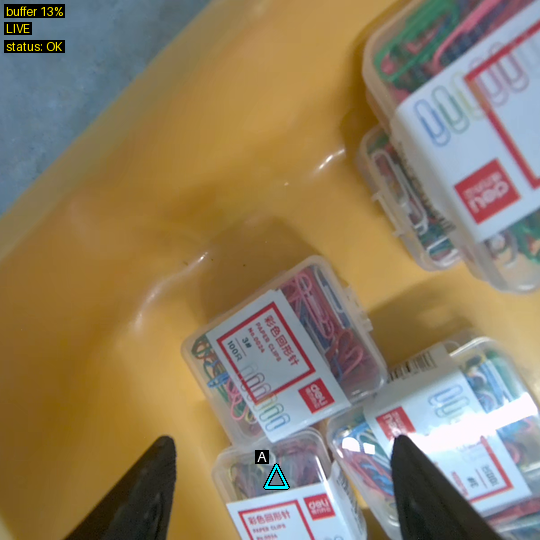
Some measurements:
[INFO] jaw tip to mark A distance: 4.2 cm
